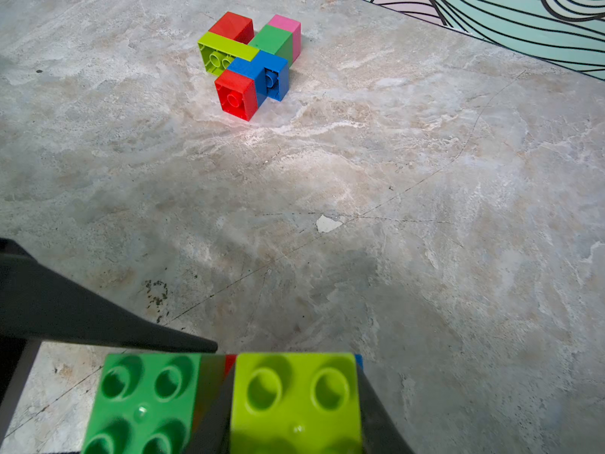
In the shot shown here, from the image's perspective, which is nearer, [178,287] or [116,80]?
[178,287]

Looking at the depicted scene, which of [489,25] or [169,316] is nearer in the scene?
[169,316]

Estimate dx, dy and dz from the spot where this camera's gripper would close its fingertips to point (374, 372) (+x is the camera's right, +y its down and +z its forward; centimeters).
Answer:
(5.2, 4.1, 7.9)

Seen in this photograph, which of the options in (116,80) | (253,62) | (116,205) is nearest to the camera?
(116,205)

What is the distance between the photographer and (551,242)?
0.222 metres

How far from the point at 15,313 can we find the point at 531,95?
1.431 feet

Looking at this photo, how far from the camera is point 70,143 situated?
0.775 feet

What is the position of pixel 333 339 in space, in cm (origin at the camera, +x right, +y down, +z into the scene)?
(2.2, 7.4, 18.1)

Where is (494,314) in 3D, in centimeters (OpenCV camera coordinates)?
(14.0, 6.0, 19.5)

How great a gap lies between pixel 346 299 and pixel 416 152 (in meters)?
0.154

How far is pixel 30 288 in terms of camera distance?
7.2 centimetres

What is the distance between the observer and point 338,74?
29.4 centimetres

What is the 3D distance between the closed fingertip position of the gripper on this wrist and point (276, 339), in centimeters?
8.7

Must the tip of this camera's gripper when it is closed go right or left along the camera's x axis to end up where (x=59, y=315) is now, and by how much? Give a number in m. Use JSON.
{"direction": "left", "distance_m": 0.071}

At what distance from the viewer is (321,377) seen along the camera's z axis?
62 mm

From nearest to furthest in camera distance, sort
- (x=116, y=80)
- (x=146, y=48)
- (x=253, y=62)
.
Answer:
1. (x=253, y=62)
2. (x=116, y=80)
3. (x=146, y=48)

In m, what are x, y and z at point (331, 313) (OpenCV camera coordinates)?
(0.021, 0.059, 0.188)

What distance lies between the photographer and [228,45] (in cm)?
25.6

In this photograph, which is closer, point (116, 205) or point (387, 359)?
point (387, 359)

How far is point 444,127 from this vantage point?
10.59 inches

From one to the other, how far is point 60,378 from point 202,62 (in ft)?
1.004

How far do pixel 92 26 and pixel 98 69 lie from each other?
0.086 m

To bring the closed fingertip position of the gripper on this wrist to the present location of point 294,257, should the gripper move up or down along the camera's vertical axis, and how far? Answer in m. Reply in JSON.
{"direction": "up", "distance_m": 0.027}

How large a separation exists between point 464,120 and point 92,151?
0.375 meters

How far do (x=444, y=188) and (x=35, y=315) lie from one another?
27.2 cm

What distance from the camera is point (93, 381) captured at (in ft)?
0.527

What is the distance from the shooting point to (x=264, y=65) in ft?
0.805
